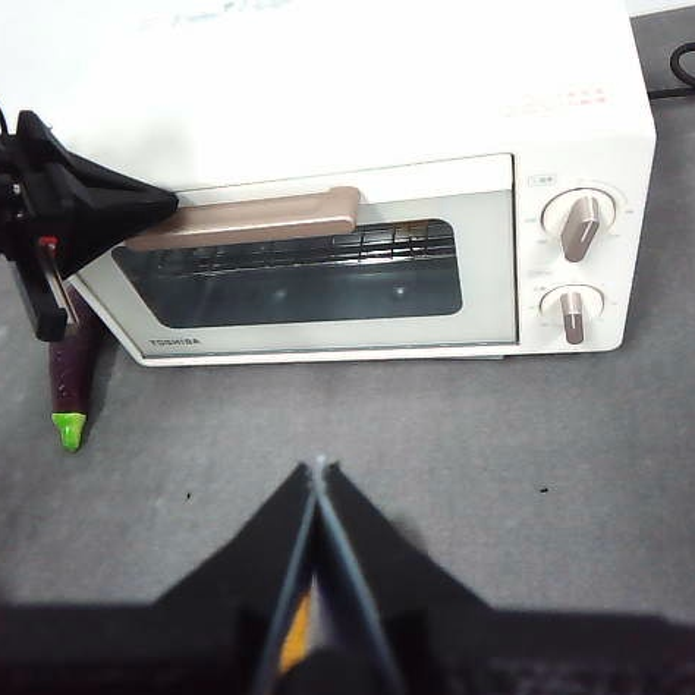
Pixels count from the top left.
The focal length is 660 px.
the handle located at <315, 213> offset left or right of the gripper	3 mm left.
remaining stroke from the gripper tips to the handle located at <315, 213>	233 mm.
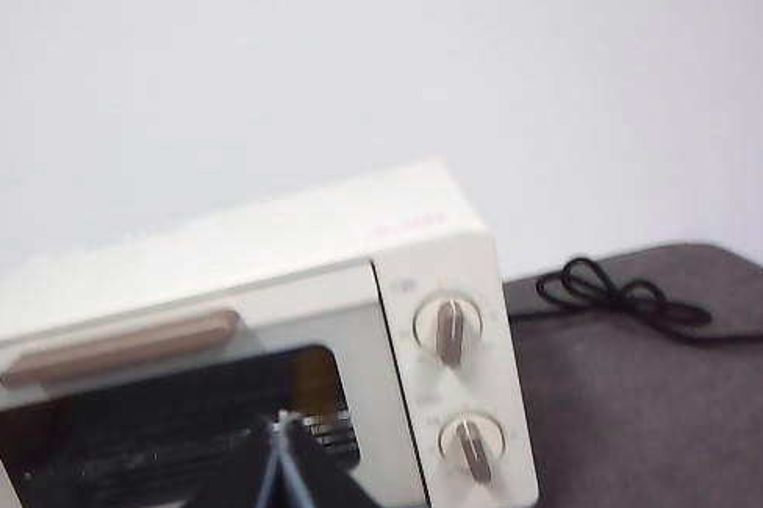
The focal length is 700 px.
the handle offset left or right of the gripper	63 mm left.
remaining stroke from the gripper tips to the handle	229 mm.
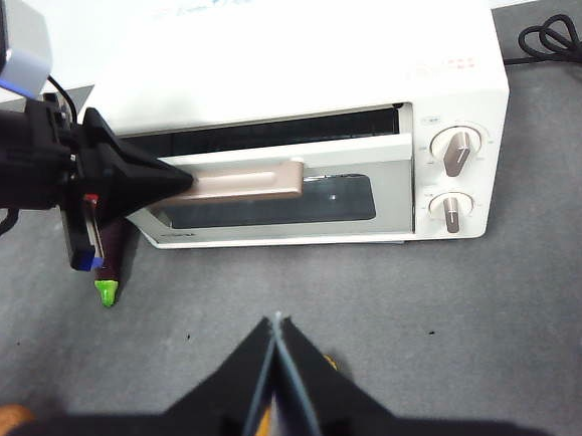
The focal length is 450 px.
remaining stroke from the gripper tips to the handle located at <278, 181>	240 mm.
